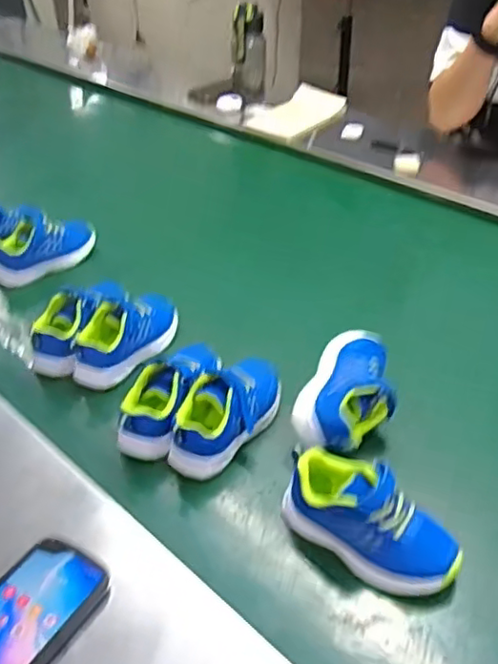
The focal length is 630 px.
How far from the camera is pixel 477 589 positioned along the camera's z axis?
0.542 metres

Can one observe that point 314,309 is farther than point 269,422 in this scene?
Yes

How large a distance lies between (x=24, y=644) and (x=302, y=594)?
22.9cm

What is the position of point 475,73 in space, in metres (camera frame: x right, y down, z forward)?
(0.383, -0.436, 1.082)

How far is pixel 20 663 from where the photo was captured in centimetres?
45.7

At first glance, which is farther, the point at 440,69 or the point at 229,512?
the point at 440,69

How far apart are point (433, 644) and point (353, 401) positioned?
0.743 ft

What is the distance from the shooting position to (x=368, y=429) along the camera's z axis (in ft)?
2.119

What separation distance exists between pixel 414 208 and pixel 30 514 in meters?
0.806

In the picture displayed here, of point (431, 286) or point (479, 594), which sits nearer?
point (479, 594)

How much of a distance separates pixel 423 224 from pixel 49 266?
598 mm

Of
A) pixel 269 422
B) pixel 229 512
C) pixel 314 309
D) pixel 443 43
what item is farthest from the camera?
pixel 443 43

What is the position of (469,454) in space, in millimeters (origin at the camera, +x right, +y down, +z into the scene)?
(237, 132, 677)

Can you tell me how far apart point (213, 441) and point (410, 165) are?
2.416ft

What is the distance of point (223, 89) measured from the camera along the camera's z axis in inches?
54.76

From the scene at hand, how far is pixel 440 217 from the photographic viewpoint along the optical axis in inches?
41.40

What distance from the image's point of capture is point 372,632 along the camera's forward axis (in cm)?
51.2

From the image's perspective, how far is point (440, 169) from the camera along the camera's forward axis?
4.261 ft

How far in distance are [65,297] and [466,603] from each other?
0.552 metres

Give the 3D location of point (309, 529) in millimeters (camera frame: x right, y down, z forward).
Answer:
(54, 177, 559)

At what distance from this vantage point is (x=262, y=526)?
59.7 cm

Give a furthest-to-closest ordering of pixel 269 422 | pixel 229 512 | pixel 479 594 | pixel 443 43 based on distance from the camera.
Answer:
pixel 443 43 > pixel 269 422 > pixel 229 512 > pixel 479 594

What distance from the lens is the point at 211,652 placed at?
47.9 centimetres
